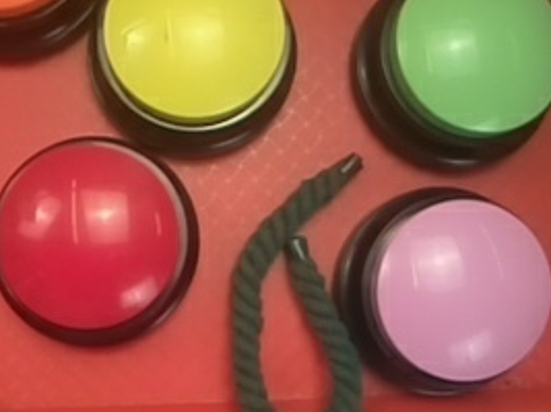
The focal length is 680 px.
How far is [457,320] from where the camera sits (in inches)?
10.53

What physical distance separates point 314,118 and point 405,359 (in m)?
0.109

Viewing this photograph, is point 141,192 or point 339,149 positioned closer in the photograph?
point 141,192

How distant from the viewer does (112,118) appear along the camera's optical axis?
0.955 ft

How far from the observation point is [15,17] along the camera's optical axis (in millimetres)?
271

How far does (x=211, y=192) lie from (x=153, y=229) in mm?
40

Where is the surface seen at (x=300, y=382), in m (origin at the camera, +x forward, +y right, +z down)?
(0.284, 0.011, 0.073)

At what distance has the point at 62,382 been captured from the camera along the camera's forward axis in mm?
270

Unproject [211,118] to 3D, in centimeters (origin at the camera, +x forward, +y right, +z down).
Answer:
(27.3, -2.5, -3.4)

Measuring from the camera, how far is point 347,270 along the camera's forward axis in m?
0.286

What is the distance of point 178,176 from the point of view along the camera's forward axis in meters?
0.292

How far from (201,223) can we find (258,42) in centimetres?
7.6

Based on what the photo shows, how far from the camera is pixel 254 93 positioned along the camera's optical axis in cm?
27.4

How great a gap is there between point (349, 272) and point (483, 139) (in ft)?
0.250

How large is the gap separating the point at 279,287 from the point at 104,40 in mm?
123

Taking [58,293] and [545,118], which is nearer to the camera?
[58,293]

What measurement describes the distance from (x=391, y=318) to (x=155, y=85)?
0.128 metres

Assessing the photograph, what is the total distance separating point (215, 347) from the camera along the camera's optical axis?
0.282 metres

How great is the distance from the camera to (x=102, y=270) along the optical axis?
0.253m

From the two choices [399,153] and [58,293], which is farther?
[399,153]

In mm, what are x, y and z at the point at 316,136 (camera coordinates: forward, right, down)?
(304, 18, -30)
